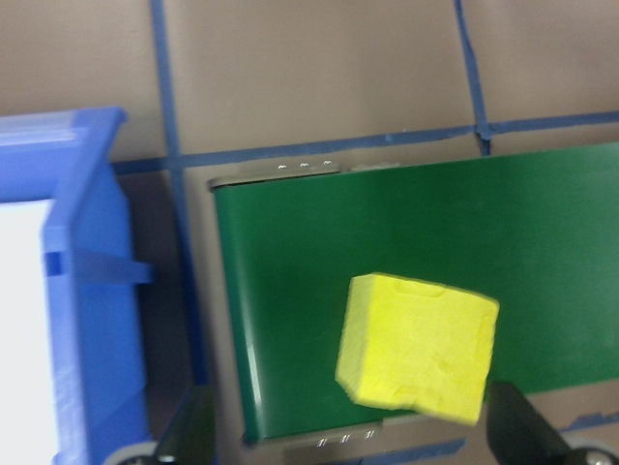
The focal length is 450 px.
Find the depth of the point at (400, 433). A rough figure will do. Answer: approx. 32cm
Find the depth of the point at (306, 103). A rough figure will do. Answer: approx. 35cm
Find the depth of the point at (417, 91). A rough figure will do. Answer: approx. 36cm
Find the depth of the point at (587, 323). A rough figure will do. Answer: approx. 27cm
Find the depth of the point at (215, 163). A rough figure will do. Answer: approx. 34cm
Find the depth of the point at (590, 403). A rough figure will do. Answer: approx. 34cm
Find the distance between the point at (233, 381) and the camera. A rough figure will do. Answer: approx. 32cm
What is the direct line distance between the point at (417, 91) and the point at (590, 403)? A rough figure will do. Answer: approx. 27cm
